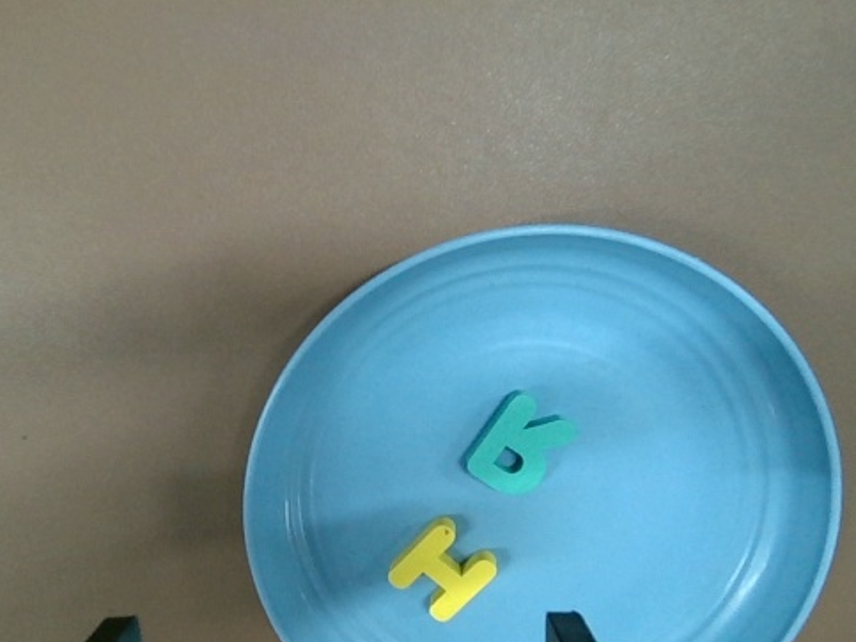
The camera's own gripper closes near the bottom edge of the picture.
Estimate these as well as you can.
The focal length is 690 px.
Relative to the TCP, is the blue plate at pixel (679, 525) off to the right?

yes

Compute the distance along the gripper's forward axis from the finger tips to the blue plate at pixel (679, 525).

I'd say 0.081 m.

